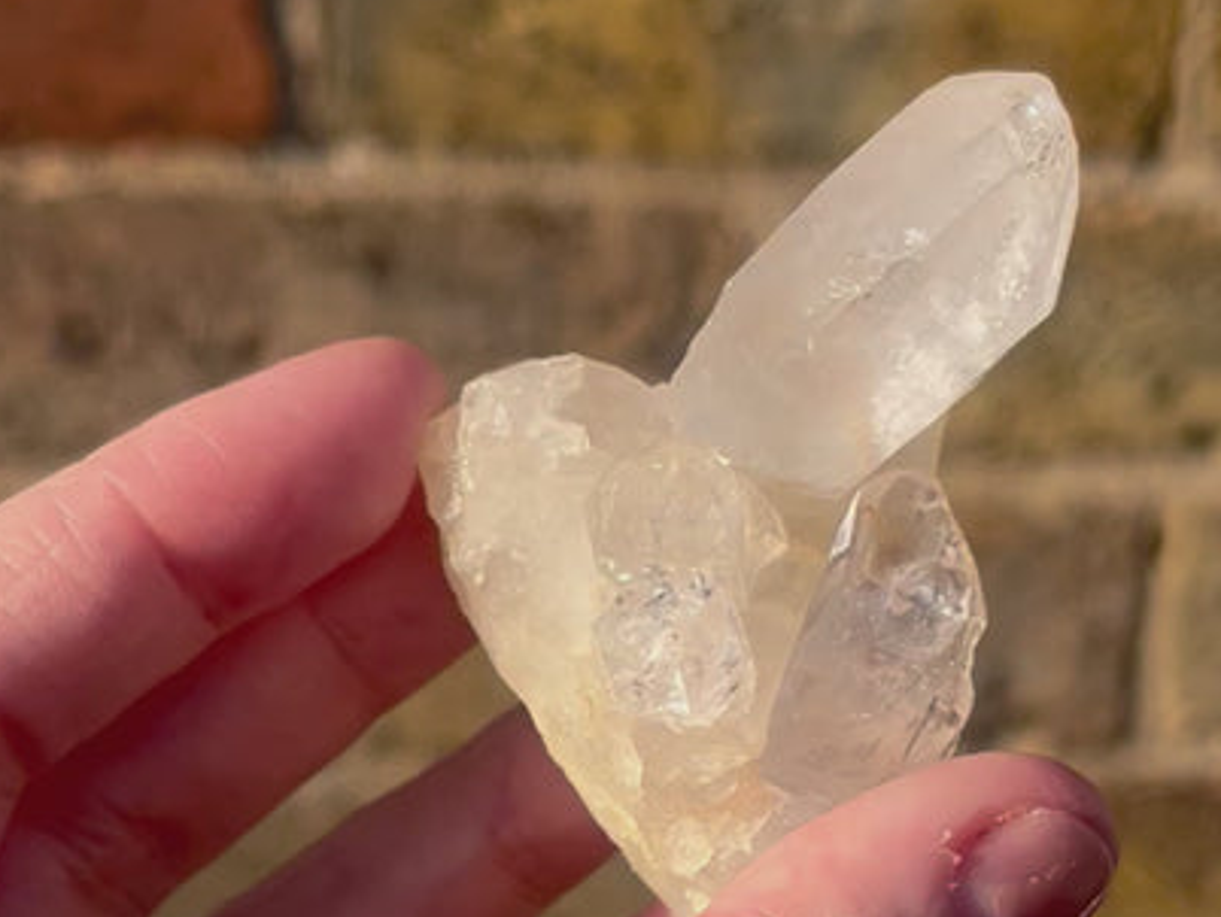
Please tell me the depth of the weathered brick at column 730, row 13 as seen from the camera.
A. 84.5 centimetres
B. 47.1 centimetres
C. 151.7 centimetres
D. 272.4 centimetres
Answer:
A
